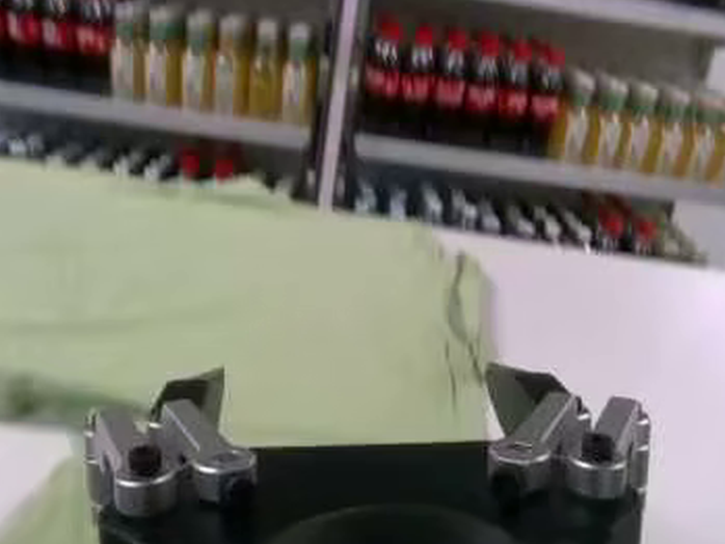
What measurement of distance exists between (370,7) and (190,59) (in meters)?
0.40

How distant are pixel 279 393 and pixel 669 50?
68.02 inches

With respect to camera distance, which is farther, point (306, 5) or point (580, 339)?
point (306, 5)

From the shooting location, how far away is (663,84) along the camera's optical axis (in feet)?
5.04

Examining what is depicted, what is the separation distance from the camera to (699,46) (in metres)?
1.76

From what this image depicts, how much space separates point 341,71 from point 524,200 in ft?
2.15

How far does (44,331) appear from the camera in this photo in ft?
1.36

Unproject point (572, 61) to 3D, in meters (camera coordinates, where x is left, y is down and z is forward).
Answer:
(-0.535, -0.537, 1.750)

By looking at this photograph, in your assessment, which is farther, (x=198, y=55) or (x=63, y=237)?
(x=198, y=55)

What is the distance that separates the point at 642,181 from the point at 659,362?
112.7cm

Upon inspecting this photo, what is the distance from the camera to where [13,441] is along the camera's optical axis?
0.32 m

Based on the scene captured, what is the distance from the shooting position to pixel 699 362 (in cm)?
51.8

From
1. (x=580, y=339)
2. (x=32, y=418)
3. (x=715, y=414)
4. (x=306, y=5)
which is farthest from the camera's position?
(x=306, y=5)

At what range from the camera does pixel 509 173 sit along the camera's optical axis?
149.7 cm

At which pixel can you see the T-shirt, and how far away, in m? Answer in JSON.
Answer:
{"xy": [55, 293], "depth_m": 0.463}

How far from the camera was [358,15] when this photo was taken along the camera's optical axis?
1314mm

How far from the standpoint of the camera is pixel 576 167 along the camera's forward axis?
1.49 m

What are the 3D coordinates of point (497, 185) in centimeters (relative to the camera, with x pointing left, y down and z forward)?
(-34.5, -22.0, 175.7)
